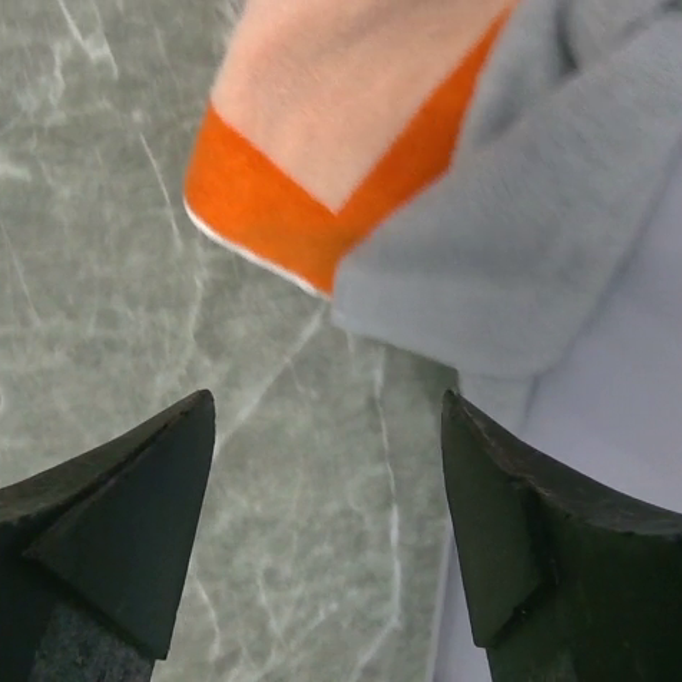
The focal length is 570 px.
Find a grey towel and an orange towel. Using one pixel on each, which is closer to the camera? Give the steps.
Grey towel: pixel (484, 277), depth ≈ 26.8 cm
Orange towel: pixel (341, 93), depth ≈ 22.9 cm
Compare the depths: 22.9 < 26.8
Closer to the camera: orange towel
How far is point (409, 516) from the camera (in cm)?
37.1
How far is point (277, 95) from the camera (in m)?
0.22
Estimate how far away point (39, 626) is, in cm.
6.7
